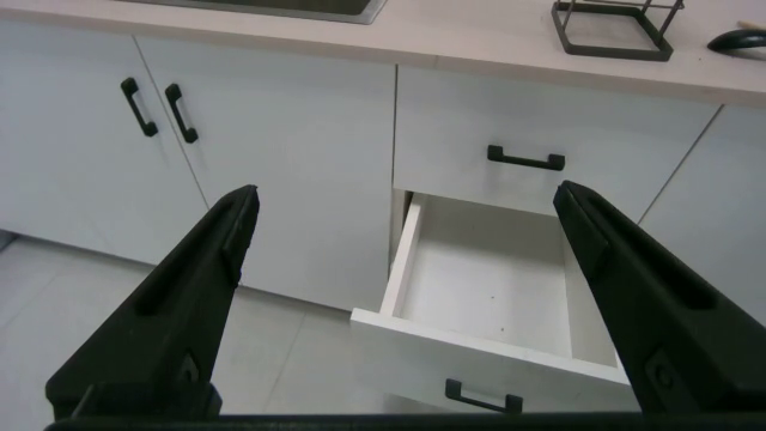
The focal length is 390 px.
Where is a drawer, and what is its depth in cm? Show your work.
Location: (624, 137)
Edges: (396, 130), (678, 165)
Apparent span = sqrt((678 - 396)^2 + (165 - 130)^2) = 284 px
Real span: about 36.9 cm
Depth = focal length * real span / apparent span = 390 * 36.9 / 284 = 50.7 cm
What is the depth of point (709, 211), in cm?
52.7
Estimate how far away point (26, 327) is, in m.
1.029
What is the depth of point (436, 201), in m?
0.834
